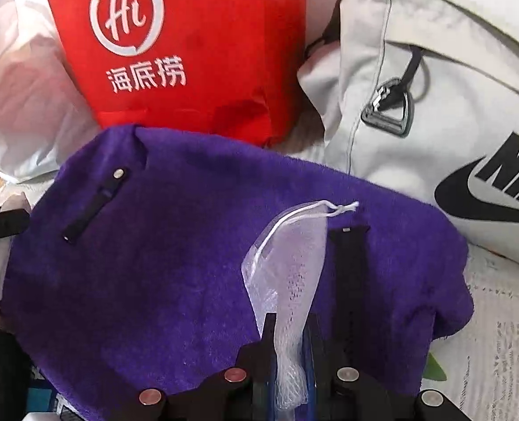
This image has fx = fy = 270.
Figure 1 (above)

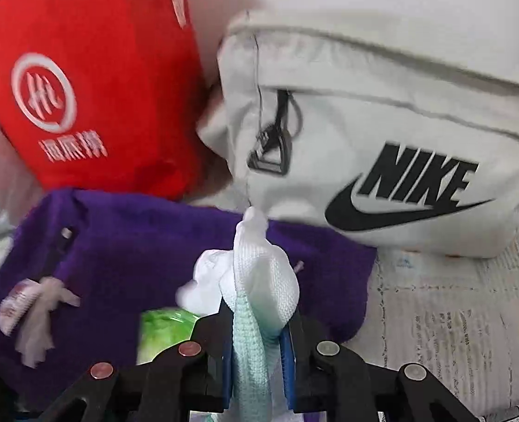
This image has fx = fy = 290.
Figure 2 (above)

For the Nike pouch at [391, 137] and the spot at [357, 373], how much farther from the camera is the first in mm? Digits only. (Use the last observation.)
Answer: 110
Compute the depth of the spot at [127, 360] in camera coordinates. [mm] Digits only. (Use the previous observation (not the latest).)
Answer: 142
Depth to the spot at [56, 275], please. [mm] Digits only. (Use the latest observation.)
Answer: 241
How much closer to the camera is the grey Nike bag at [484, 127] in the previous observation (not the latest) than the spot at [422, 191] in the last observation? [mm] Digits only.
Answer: 64
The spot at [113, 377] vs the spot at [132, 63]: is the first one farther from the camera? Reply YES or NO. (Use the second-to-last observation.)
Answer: NO
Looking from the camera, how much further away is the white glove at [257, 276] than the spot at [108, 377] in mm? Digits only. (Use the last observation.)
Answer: 40
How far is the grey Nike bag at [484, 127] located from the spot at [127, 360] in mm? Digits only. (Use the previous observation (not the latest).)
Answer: 269
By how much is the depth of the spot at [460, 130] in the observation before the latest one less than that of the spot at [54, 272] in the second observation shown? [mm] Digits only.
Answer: 113
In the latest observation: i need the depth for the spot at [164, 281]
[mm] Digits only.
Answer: 232
